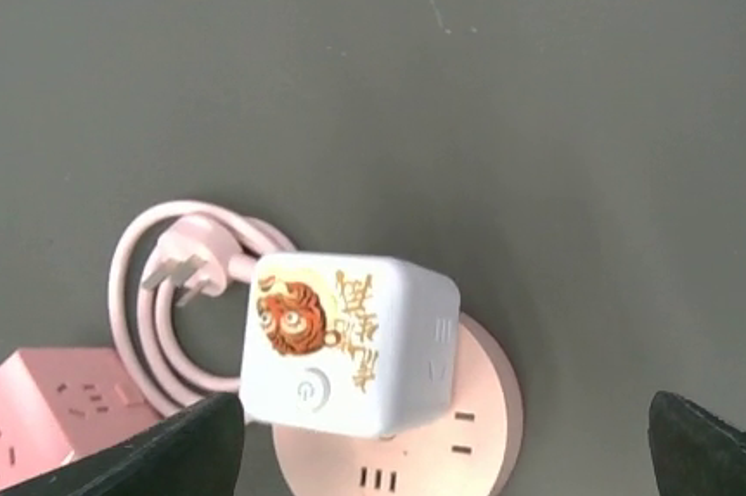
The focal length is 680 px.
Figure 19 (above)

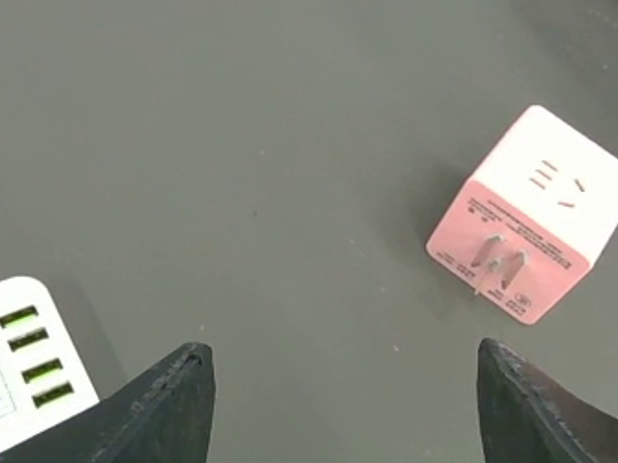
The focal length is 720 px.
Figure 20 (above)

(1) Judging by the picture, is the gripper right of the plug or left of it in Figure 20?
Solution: Left.
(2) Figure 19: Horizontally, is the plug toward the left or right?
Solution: Left.
